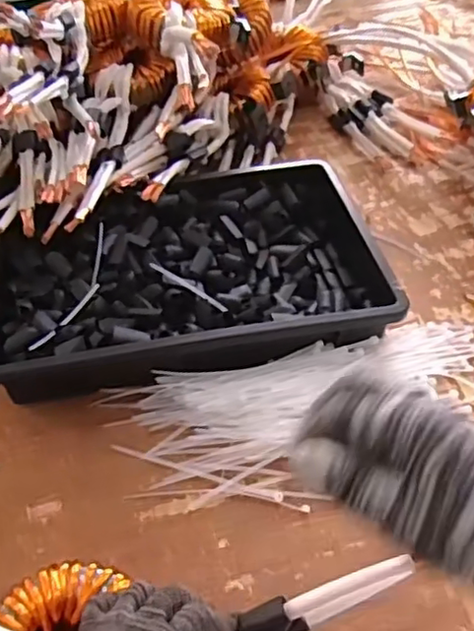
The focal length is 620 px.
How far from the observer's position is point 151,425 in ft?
1.743

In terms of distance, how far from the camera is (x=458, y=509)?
10.32 inches

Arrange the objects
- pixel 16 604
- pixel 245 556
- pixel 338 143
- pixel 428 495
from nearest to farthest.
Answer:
pixel 428 495
pixel 16 604
pixel 245 556
pixel 338 143

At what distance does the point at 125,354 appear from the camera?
50.9 centimetres

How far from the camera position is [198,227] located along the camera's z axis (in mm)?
643

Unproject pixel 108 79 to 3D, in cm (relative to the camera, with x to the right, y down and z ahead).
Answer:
(-14.8, -27.3, 70.0)

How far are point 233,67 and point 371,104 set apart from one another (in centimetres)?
18.4

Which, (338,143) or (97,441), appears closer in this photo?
(97,441)

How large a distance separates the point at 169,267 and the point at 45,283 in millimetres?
120

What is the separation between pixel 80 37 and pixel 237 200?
25.0 cm

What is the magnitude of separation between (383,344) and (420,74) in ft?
1.780

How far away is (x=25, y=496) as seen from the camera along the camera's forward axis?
48.9 centimetres

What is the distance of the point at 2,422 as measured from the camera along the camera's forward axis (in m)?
0.530

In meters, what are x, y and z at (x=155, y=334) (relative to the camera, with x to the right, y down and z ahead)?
(-0.071, 0.016, 0.533)

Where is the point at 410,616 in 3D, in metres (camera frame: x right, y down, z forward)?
(0.120, 0.209, 0.435)

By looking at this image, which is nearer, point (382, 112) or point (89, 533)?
point (89, 533)

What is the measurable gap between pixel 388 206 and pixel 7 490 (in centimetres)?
52.3

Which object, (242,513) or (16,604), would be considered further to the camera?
(242,513)

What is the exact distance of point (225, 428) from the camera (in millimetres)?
512

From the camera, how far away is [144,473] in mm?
502

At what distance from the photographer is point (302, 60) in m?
0.823

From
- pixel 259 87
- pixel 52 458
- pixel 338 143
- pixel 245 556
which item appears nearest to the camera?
pixel 245 556

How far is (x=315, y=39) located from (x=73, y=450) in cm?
61.8
